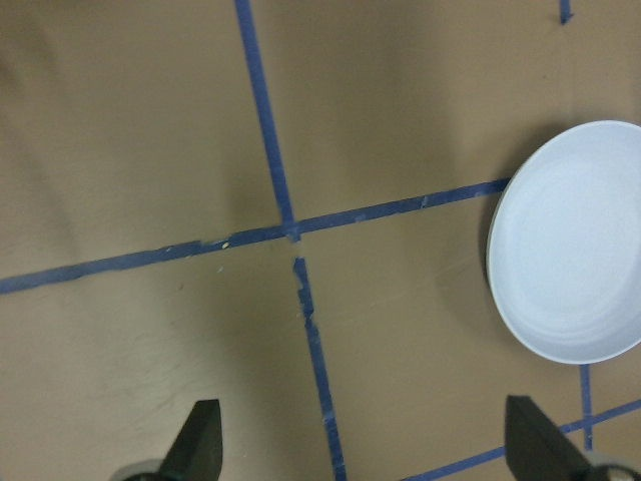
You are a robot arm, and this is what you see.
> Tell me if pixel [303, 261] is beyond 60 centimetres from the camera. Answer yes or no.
no
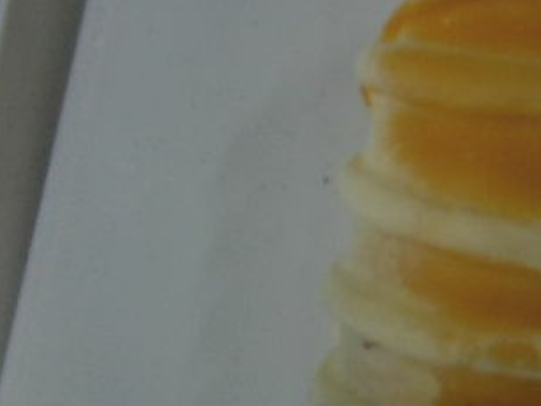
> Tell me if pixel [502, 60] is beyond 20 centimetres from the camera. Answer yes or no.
no
